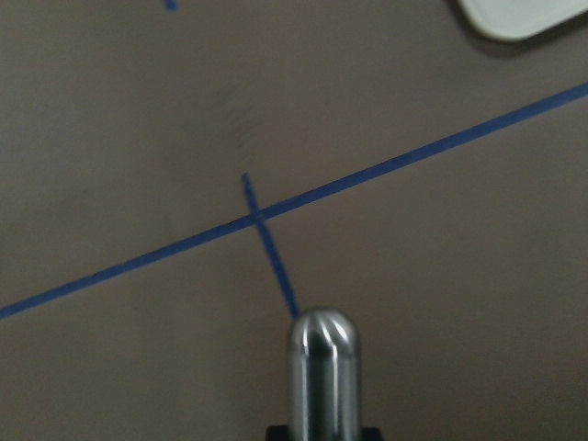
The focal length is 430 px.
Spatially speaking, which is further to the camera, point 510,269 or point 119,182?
point 119,182

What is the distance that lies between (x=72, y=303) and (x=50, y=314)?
24 millimetres

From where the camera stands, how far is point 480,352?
0.339 m

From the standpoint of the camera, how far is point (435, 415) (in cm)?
34.3

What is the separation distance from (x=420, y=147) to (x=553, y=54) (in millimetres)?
125

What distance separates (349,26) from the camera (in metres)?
0.360

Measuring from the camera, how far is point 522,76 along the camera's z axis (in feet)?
1.112

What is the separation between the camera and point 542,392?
33.1 centimetres

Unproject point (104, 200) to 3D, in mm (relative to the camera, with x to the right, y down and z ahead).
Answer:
(-174, -20, 390)

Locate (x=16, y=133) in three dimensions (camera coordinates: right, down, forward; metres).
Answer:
(-0.264, -0.085, 0.405)

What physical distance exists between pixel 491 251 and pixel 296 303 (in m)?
0.163

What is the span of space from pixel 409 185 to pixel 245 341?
0.191m

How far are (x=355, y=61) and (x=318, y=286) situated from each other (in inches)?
7.55

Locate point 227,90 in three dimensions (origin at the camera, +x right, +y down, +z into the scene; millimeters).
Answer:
(-59, -116, 375)

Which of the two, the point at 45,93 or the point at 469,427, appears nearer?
the point at 469,427

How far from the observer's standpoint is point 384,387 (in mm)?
349

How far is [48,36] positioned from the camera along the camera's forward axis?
1.325ft

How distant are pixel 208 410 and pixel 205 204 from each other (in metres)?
0.179

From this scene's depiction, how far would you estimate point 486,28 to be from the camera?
0.342 meters

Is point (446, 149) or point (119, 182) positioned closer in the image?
point (446, 149)

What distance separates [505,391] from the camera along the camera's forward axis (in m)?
0.335
